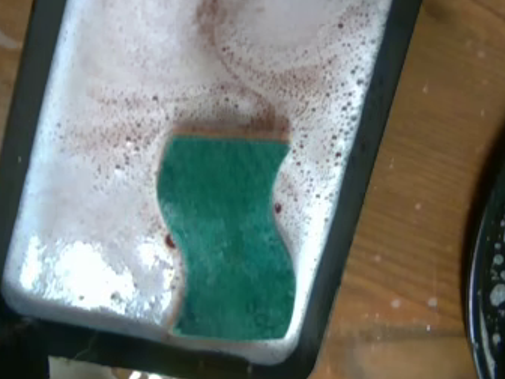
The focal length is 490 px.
Is the gripper going to be short of the green sponge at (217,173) even after moving 280 millimeters in the direction it points? Return a boolean. False
How much do the fingers need to go left or right to get in line with the green sponge (mm)? No need to be exact. 31 millimeters left
